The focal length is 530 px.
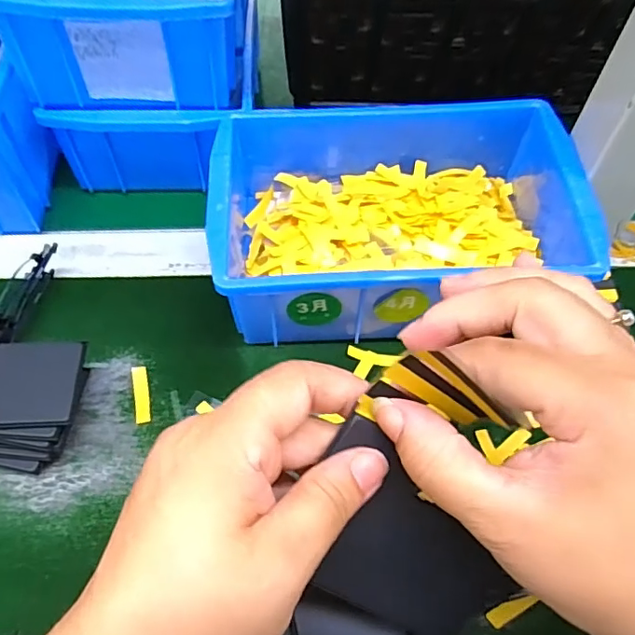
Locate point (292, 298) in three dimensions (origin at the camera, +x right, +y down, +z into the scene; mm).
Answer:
(-13, -8, 277)

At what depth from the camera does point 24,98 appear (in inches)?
13.33

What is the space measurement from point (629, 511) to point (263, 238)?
25.1cm

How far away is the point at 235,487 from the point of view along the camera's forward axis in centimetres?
13.7

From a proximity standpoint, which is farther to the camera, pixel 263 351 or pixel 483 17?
pixel 483 17

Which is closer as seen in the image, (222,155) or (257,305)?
(257,305)

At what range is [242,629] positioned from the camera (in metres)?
0.127

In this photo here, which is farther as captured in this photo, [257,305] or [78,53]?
[78,53]

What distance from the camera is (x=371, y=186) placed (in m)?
0.354

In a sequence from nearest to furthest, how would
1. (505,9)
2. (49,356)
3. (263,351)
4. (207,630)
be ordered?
(207,630) < (49,356) < (263,351) < (505,9)

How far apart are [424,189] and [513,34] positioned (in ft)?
0.386

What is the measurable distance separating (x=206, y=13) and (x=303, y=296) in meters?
0.157

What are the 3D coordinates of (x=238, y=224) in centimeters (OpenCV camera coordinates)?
(-4.9, -5.5, 33.9)

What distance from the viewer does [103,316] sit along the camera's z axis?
1.044 feet

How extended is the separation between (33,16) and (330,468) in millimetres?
280

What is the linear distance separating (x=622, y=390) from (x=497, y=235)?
199 mm

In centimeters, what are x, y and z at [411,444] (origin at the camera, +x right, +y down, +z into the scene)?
(2.9, 4.0, 16.0)

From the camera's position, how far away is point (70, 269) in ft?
1.099

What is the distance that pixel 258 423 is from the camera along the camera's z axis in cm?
14.8

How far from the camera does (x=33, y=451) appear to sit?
246 millimetres

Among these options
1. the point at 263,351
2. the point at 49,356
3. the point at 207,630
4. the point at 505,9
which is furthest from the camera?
the point at 505,9

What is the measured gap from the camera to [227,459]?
0.455 feet
